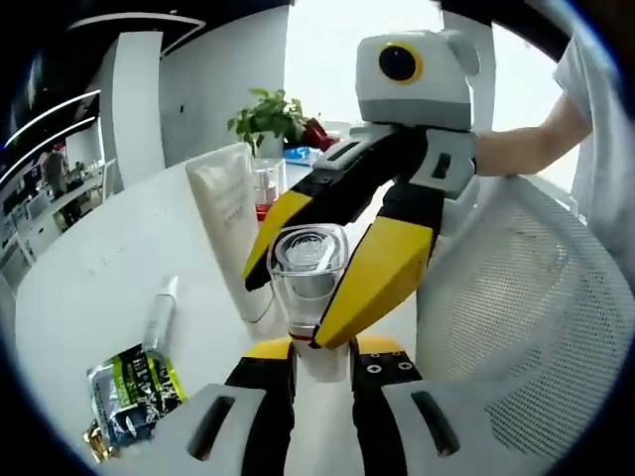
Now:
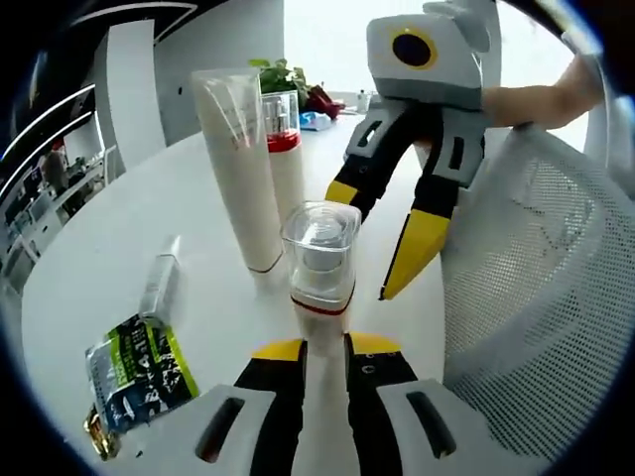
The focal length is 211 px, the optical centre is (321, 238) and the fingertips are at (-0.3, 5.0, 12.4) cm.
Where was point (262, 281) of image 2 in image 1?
[254, 329]
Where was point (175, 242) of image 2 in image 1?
[172, 282]
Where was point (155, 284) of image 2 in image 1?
[155, 321]
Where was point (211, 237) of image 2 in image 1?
[207, 280]
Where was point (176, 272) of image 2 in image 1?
[174, 312]
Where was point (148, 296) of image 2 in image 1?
[148, 332]
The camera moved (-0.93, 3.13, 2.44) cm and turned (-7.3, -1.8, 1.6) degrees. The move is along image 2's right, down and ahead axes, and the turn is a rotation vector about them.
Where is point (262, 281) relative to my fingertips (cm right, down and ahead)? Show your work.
Match in image 1: (254, 329)
Lens distortion: too large to triangulate
Depth by eye: about 18.4 cm
Right of the camera: about -5.4 cm
Down from the camera: about 3.9 cm
From the fingertips = (right, down, depth) - fingertips = (-5.4, 3.9, 18.4) - (-0.3, 5.0, 12.4) = (-5.1, -1.1, 6.0) cm
Would the fingertips close on that exact spot? no
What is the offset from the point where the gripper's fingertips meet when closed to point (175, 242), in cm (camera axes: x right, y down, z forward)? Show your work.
Match in image 1: (172, 282)
Lens distortion: too large to triangulate
Depth by eye: about 21.8 cm
Right of the camera: about -18.4 cm
Down from the camera: about 0.5 cm
From the fingertips = (right, down, depth) - fingertips = (-18.4, 0.5, 21.8) - (-0.3, 5.0, 12.4) = (-18.1, -4.5, 9.4) cm
Would the fingertips close on that exact spot? no
